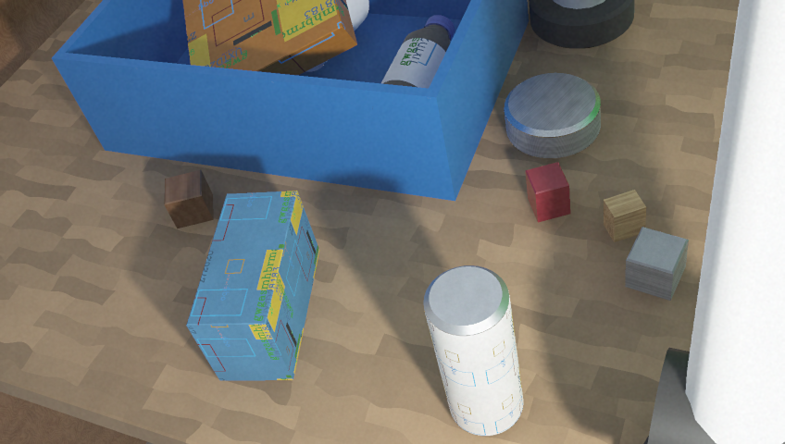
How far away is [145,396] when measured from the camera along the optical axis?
0.70m

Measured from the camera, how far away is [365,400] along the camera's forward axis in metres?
0.66

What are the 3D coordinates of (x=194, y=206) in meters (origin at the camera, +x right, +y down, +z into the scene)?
(-0.178, -0.014, 0.800)

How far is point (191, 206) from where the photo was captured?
0.80 metres

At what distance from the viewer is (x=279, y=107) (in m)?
0.77

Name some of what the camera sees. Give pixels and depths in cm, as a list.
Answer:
- block [548,191]: 72.0 cm

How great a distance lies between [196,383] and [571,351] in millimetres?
292

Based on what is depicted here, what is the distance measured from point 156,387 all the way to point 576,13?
20.60 inches

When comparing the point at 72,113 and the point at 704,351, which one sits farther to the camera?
the point at 72,113

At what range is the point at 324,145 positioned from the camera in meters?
0.78

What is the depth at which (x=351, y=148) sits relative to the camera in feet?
2.54

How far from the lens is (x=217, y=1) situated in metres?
0.89

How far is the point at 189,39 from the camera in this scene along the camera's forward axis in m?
0.88

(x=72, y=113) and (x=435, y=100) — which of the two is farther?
(x=72, y=113)

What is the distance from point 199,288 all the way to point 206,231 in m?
0.15

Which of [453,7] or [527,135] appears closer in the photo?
[527,135]

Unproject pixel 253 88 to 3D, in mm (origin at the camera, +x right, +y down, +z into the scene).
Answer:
(-119, -114, 758)

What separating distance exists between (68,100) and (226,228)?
0.39m
